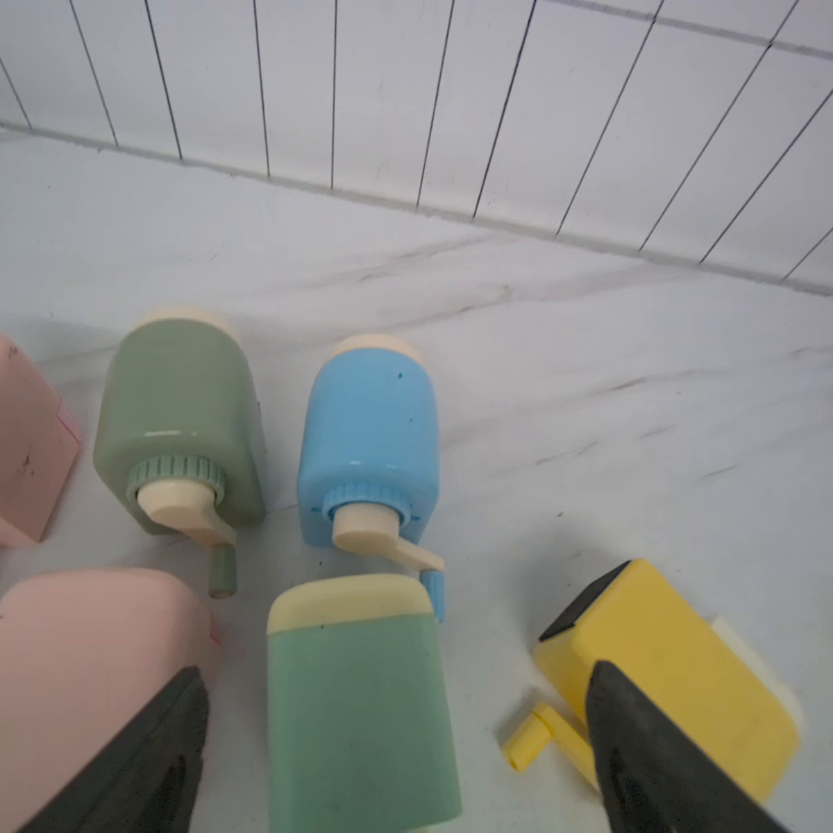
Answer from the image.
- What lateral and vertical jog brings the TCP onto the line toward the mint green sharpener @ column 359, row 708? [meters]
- Move the gripper 0.005 metres left and 0.036 metres down.
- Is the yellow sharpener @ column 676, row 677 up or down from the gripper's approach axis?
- In the gripper's own frame, the vertical direction toward the yellow sharpener @ column 676, row 677 is down.
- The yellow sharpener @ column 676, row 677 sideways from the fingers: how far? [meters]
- My estimate is 0.110 metres right.
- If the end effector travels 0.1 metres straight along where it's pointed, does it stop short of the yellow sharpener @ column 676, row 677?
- No.
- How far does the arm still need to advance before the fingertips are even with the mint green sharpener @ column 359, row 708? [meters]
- Roughly 0.019 metres.
